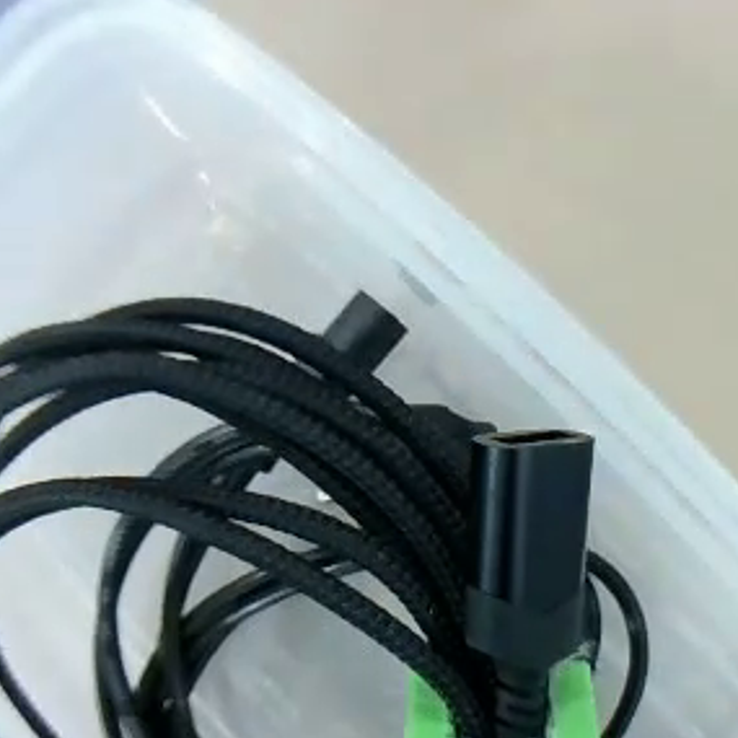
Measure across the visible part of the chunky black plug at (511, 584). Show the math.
True span ≈ 1.7 cm
Edges: (470, 583), (584, 587)
Span in the image = √((584 − 470)² + (587 − 583)²) = 114 px
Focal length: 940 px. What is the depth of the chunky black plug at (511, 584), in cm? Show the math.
Distance = focal length × true span ÷ span in the image = 940 × 1.7 ÷ 114 = 14.0 cm
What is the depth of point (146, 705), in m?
0.276
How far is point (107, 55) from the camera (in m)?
0.215
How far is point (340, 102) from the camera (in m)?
0.314
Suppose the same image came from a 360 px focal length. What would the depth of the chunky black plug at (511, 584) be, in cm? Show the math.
Distance = focal length × true span ÷ span in the image = 360 × 1.7 ÷ 114 = 5.4 cm
